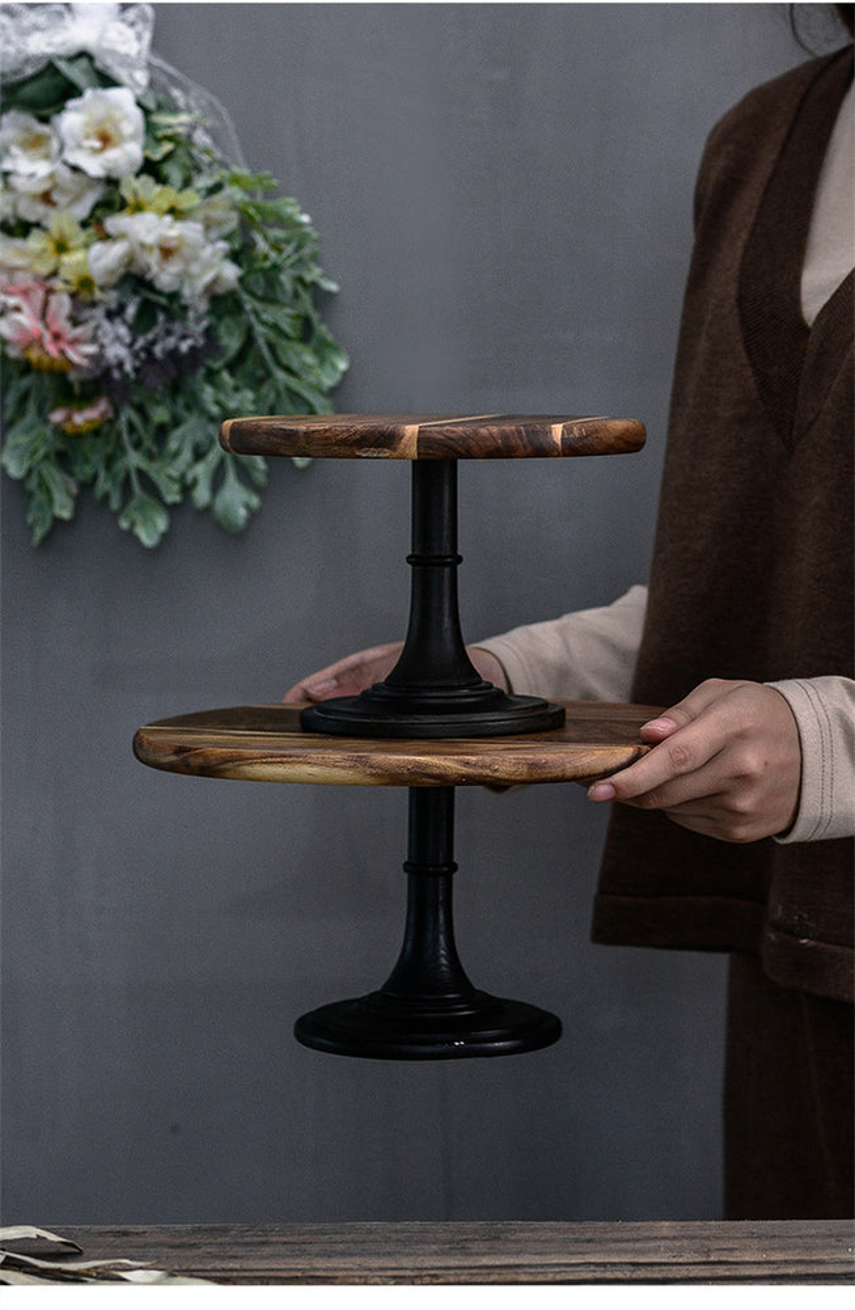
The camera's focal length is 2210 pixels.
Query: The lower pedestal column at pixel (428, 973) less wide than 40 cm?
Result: Yes.
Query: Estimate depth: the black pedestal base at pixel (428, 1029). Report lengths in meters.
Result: Around 1.269 m.
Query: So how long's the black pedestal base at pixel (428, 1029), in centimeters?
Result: Around 15.3 cm long.
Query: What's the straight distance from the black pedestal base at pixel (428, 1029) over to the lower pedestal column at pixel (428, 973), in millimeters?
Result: Roughly 49 mm.
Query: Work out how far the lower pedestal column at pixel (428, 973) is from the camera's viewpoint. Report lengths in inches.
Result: Approximately 51.6 in.
